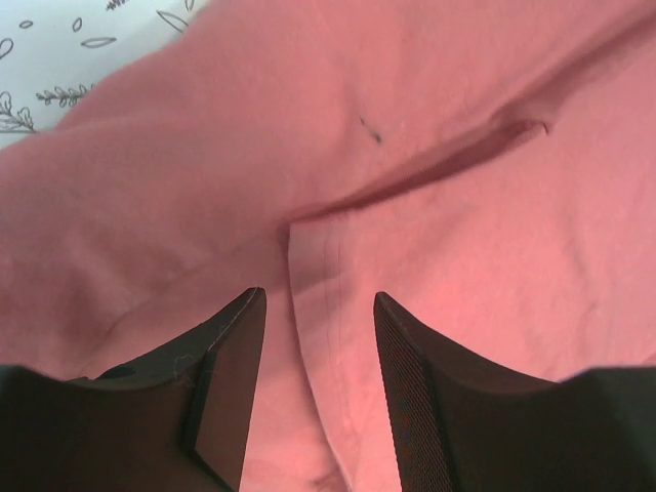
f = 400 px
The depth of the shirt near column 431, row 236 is 183 millimetres.
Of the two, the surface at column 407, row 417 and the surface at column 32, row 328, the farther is the surface at column 32, row 328.
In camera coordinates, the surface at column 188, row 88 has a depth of 122 millimetres.
